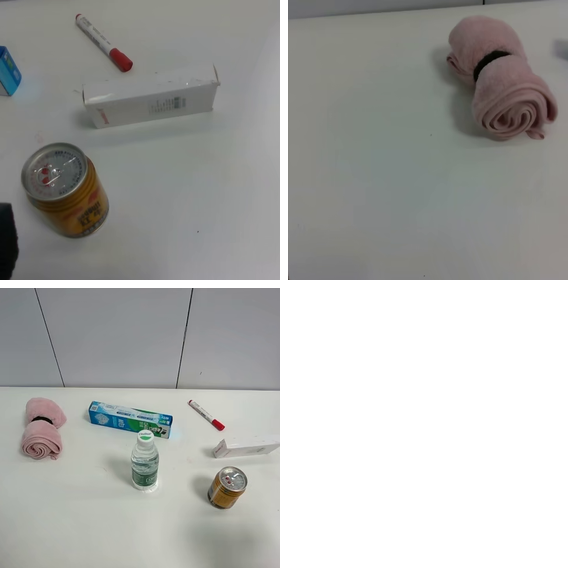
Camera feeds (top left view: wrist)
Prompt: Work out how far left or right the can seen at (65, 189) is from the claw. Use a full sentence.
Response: Relative to the jaws, the side-to-side position of the can seen at (65, 189) is 7.7cm left.

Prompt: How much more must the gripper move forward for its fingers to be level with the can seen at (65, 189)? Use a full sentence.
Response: The forward offset of the can seen at (65, 189) from the gripper's fingertips along the approach axis is 17.2cm.

